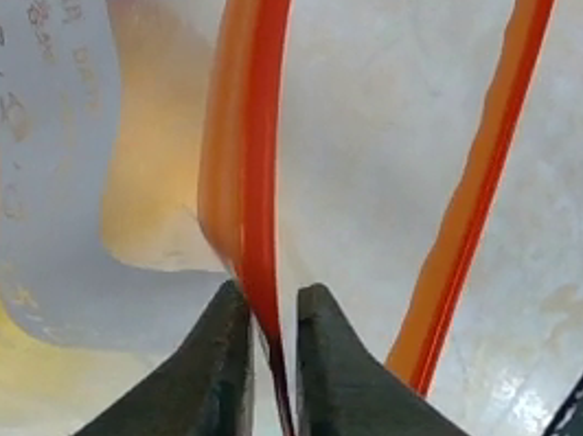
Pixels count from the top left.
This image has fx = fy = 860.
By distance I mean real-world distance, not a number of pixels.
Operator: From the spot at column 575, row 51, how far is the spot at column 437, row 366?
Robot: 0.189 m
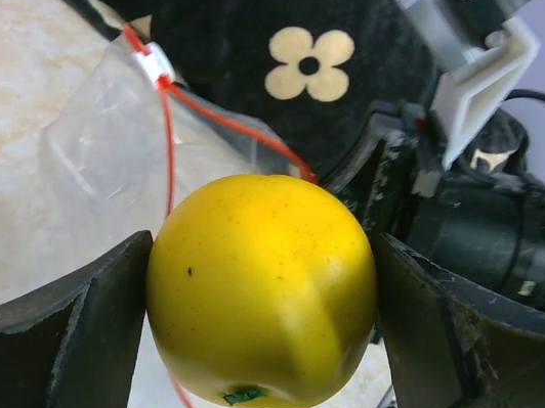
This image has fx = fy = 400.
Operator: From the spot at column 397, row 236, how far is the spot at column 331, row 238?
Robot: 0.063 m
